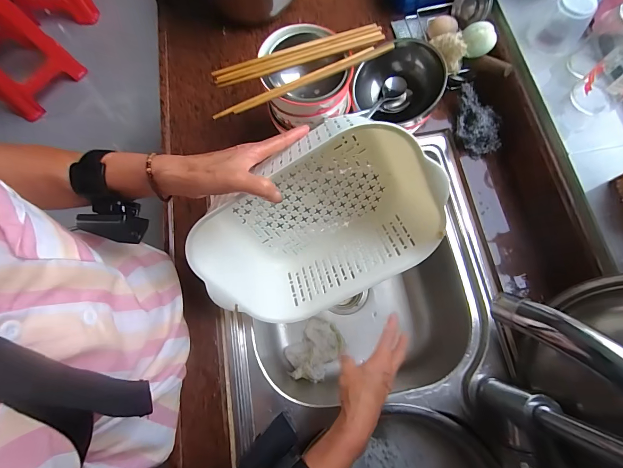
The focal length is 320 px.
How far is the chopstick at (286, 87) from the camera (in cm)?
42.2
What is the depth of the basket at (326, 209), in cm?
44.1
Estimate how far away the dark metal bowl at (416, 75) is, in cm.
49.2
